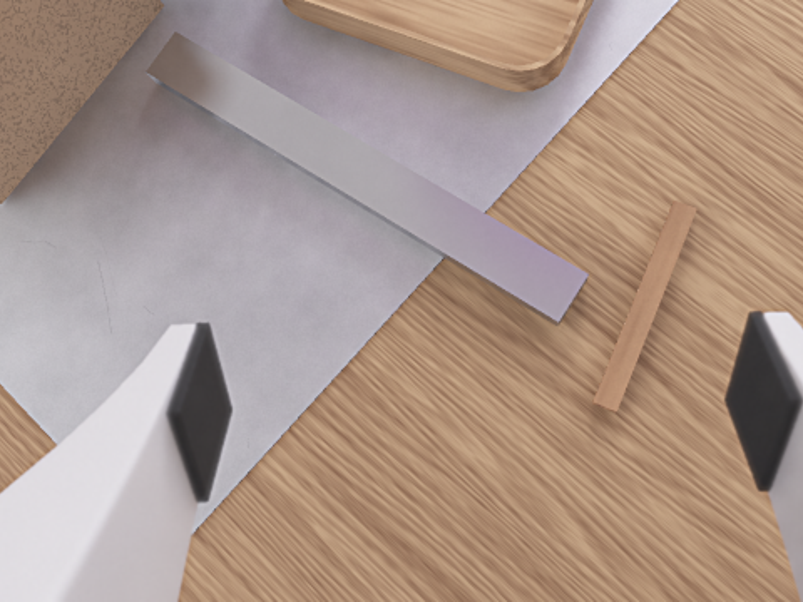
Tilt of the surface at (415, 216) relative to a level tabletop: 0 deg
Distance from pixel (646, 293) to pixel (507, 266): 60 mm
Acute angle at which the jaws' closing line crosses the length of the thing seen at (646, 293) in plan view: 65 deg
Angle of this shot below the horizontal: 75 deg
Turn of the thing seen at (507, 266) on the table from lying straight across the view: 34 deg
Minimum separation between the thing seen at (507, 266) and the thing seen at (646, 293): 21 mm
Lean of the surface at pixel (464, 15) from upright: 90 deg
